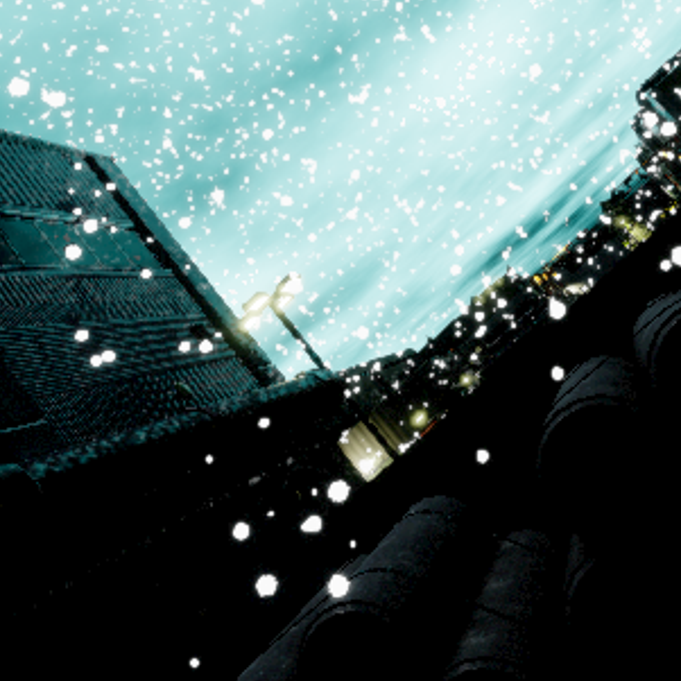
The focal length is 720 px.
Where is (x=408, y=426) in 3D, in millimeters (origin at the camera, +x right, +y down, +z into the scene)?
(3978, 4617, 40206)

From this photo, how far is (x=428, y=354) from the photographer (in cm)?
7800

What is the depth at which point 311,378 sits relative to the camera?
17.6 metres

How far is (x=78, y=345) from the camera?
14683mm

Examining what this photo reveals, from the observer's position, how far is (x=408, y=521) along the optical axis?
6329 mm

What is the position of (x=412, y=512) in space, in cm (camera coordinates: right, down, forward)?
(69, 149, 655)

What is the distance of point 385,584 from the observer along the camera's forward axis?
5029mm

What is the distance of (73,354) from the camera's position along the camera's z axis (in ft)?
47.2

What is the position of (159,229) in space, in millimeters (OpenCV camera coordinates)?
(-4741, -3064, 20307)

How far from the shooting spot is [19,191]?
55.4ft

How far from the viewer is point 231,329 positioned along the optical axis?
63.7 feet

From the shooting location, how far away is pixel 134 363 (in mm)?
15627
